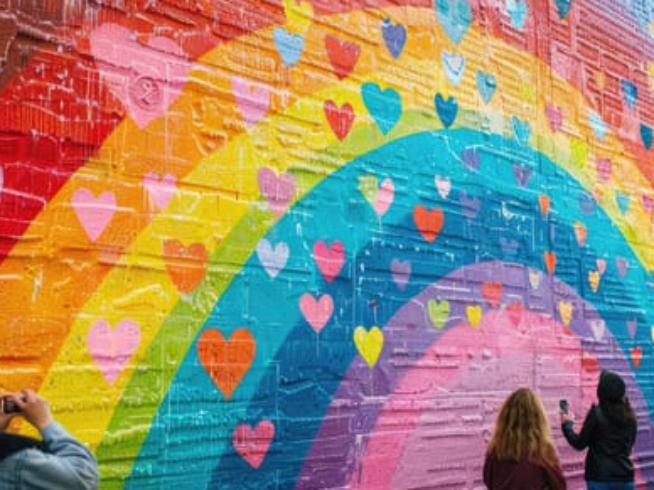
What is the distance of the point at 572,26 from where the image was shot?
7591mm

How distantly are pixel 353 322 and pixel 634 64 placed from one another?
440cm

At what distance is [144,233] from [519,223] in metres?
3.12

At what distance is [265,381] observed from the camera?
4.78 metres

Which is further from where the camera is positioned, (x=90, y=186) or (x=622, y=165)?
(x=622, y=165)

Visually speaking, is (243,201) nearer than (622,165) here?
Yes

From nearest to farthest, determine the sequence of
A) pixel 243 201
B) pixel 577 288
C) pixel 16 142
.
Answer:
pixel 16 142 → pixel 243 201 → pixel 577 288

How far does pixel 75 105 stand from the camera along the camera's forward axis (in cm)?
414

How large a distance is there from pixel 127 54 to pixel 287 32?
1045 millimetres

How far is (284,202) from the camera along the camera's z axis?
499 centimetres

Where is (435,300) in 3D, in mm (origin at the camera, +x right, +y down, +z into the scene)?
(644, 330, 5913)

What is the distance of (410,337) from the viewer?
5.69 meters

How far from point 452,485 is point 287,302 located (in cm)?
175

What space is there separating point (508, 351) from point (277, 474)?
2.20m

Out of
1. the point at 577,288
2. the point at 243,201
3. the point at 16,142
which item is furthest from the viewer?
the point at 577,288

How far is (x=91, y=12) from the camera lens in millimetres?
4258

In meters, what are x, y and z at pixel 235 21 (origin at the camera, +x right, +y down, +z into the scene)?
(-0.44, -1.08, 4.87)

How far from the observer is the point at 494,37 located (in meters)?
6.69

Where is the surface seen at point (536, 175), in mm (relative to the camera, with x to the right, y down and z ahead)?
(1454, -479, 6889)

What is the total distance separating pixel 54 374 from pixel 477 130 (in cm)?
341

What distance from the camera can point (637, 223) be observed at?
26.4 ft

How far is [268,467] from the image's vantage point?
4752mm
